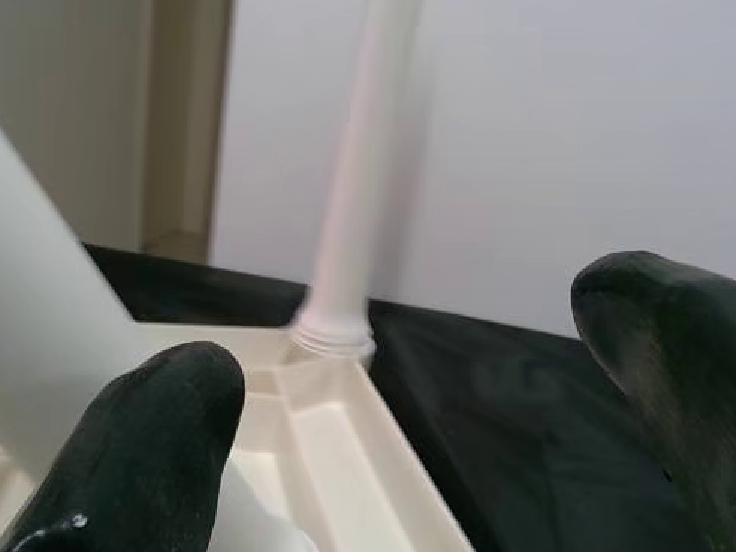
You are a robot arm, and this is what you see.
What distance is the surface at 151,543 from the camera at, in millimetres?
65 millimetres

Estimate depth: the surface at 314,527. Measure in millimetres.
277 millimetres

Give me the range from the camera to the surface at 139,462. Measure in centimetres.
6.6 centimetres

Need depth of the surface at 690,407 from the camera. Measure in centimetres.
7.2 centimetres

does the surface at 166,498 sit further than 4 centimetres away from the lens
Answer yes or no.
yes

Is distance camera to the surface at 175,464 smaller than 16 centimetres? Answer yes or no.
yes

